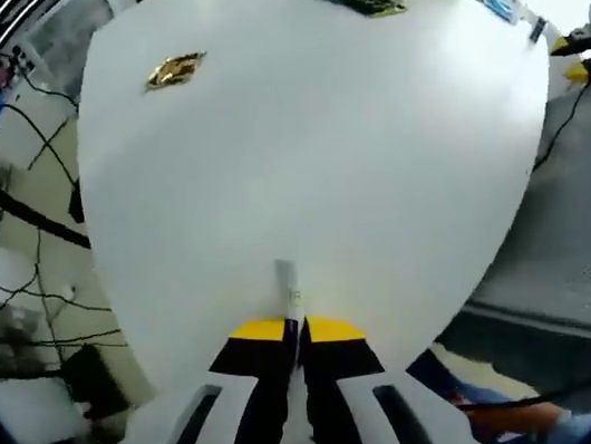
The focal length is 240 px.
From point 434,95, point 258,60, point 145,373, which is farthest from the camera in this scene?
point 258,60

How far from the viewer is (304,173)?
153mm

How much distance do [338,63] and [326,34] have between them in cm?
6.8

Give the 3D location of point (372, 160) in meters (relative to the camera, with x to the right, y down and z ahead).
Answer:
(0.054, -0.043, 0.154)

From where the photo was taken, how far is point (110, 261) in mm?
139

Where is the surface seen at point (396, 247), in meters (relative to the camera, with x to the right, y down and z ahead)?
(0.062, 0.016, 0.136)

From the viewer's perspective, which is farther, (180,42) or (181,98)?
(180,42)

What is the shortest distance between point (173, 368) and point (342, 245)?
0.444 ft

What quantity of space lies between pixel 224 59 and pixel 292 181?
17.1cm

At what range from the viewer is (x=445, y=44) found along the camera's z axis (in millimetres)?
210

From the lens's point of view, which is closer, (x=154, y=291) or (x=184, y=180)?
(x=154, y=291)

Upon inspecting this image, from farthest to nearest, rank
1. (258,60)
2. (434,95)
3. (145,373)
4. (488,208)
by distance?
(258,60), (434,95), (488,208), (145,373)

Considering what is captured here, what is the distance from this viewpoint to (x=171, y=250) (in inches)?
5.54

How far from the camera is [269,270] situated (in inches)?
5.32

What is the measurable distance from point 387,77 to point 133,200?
24.8cm

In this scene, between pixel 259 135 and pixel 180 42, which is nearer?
pixel 259 135

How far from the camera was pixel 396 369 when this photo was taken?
11.2cm

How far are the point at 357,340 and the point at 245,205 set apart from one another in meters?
0.103

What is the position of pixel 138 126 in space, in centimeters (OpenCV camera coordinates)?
(-15.3, -9.0, 17.9)

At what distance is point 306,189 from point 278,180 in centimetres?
1.9

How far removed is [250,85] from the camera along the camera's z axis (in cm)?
18.4

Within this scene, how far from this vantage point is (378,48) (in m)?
0.199

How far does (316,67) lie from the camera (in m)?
0.188
